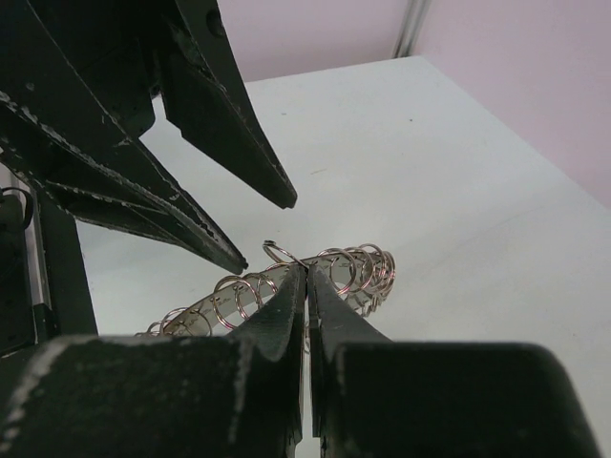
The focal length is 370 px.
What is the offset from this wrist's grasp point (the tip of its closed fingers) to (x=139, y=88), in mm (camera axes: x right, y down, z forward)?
(-73, -79, 12)

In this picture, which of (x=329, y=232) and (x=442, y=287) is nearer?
(x=442, y=287)

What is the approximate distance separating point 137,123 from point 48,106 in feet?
0.24

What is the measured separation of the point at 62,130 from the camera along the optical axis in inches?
4.13

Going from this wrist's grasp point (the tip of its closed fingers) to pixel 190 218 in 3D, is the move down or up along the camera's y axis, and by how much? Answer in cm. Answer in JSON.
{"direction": "up", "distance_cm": 2.2}

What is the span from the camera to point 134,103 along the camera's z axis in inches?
6.44

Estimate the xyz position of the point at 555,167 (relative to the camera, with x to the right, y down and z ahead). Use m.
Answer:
(0.398, -0.104, 0.600)

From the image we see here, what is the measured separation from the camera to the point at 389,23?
2.470ft

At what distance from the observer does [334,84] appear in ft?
2.22

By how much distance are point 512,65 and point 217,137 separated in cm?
63.3

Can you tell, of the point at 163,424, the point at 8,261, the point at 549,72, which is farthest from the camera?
the point at 549,72

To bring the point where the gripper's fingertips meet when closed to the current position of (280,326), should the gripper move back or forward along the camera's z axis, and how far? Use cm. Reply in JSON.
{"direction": "back", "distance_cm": 6.3}

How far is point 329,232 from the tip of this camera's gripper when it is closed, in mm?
321

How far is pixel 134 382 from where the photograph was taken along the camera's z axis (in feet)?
0.11

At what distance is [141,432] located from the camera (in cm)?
3.0

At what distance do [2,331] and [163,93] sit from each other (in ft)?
1.06

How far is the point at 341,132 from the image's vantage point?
59.4 cm

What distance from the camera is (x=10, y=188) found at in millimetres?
440

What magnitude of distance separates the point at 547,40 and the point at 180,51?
624 mm

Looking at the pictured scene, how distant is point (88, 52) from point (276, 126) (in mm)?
465

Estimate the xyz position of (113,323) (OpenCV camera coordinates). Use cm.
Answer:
(-19.5, 9.2, 36.6)

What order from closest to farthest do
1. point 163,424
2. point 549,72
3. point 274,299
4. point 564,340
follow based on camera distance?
point 163,424, point 274,299, point 564,340, point 549,72

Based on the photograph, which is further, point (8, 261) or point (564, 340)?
point (564, 340)

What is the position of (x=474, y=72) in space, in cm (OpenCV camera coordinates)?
(30.2, -29.3, 68.1)

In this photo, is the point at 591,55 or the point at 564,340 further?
the point at 591,55

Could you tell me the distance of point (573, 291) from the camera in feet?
1.49

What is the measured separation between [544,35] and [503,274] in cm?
37.9
